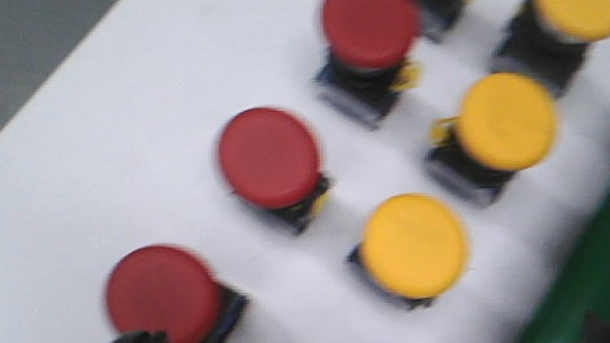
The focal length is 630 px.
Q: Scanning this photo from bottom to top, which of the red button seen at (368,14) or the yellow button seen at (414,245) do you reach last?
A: the red button
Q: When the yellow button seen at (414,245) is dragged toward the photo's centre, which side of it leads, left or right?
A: left
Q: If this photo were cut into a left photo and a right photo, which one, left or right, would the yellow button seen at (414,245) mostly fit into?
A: right
